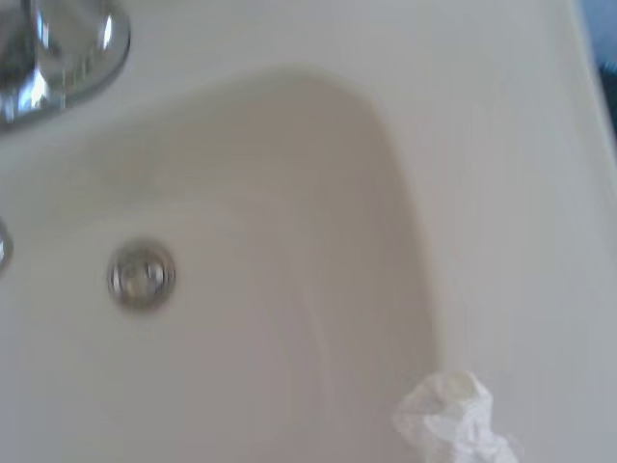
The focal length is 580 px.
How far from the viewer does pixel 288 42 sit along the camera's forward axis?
463mm

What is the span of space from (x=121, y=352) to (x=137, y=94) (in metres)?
0.211

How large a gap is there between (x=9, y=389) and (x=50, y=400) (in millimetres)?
37

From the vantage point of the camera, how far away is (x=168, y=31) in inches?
18.83

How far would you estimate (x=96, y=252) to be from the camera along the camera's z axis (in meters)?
0.483

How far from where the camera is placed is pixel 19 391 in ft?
1.553

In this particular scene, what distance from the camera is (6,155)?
49.8cm

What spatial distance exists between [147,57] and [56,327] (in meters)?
0.234

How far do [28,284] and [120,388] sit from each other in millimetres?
119

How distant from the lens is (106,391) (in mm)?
466

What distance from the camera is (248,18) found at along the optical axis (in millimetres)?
470

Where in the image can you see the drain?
(141,275)

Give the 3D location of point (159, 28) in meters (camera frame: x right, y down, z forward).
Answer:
(-0.129, -0.170, 0.480)

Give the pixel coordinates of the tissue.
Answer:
[453,421]

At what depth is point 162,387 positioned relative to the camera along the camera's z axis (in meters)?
0.462

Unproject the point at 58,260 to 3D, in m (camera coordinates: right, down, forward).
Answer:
(-0.215, 0.022, 0.486)
